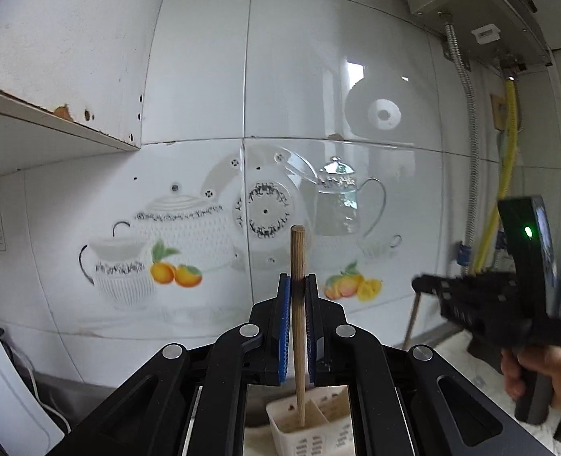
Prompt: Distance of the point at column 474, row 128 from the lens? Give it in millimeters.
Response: 295 mm.

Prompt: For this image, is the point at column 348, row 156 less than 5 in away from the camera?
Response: No.

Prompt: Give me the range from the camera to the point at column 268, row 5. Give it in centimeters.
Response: 24.0 cm.

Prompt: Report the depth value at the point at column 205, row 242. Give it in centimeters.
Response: 28.6 cm.

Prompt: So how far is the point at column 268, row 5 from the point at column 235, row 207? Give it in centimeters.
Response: 28.2 cm.

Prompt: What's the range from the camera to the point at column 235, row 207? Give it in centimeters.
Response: 28.7 cm.

